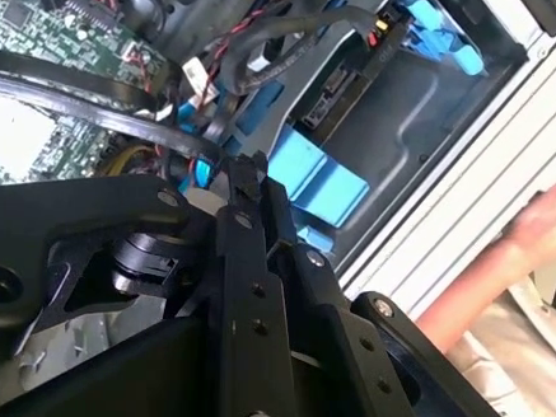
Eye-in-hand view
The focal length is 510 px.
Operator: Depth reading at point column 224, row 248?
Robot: 0.104 meters
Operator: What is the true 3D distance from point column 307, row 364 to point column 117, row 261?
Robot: 0.044 meters
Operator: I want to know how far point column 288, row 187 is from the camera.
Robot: 0.225 meters
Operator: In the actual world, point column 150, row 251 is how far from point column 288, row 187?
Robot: 0.128 meters
